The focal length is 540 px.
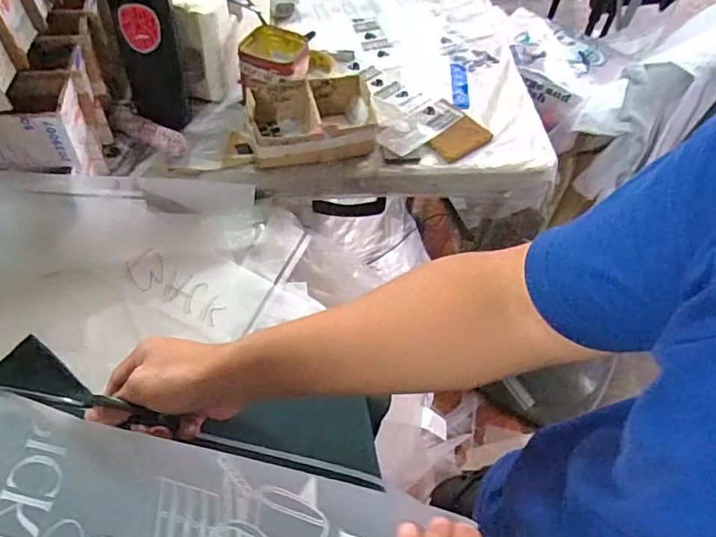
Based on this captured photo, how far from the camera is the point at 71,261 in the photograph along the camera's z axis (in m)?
0.674

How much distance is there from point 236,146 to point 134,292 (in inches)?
10.83

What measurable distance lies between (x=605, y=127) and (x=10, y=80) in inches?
39.66

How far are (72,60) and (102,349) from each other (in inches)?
14.10

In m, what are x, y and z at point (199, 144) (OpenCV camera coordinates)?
(-0.238, -0.184, 0.811)

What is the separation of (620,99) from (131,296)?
953mm

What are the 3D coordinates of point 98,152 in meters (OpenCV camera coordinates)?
(-0.349, -0.154, 0.721)

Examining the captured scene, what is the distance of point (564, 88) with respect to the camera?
1.268m

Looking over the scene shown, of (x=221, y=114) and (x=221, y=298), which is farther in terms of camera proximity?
(x=221, y=114)

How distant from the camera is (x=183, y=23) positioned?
2.511 ft

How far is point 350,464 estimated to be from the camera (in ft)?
1.514

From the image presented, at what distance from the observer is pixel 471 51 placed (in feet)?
3.346

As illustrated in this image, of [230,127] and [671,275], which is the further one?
[230,127]

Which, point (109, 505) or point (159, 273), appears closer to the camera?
point (109, 505)

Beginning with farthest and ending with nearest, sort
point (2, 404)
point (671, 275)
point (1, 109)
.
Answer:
point (1, 109)
point (2, 404)
point (671, 275)

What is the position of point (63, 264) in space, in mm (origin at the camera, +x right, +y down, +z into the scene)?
(-376, -5, 671)

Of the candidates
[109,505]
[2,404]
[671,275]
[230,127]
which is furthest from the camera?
[230,127]

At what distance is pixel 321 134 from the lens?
76.1 cm

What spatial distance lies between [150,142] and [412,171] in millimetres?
382

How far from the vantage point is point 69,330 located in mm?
631

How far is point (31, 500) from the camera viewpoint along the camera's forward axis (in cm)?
41.6

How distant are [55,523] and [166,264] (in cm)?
36.1

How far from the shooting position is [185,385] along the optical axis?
0.387m
